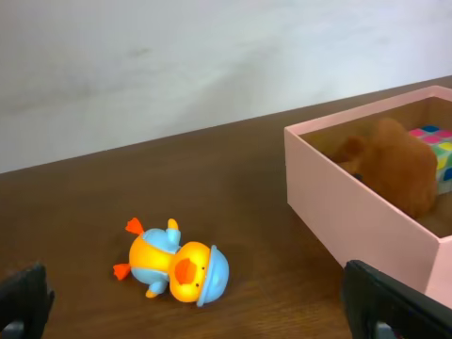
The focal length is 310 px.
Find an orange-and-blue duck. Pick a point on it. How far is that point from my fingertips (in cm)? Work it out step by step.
Where the fingertips would meet: pixel (196, 278), depth ≈ 9.5 cm
Orange-and-blue duck: pixel (188, 267), depth ≈ 26.9 cm
Forward = object depth - fingertip depth = 26.9 - 9.5 = 17.4 cm
Right of the fingertips ≈ -0.8 cm
Down from the fingertips ≈ 5.2 cm
Distance = √(forward² + right² + down²) = √(17.4² + (-0.8)² + 5.2²) = 18.2 cm
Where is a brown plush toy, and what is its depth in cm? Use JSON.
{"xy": [389, 159], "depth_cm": 29.2}
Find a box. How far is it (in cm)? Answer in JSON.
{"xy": [435, 250], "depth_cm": 17.8}
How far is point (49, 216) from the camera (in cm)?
45.6
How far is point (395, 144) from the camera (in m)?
0.29
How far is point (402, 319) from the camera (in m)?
0.07
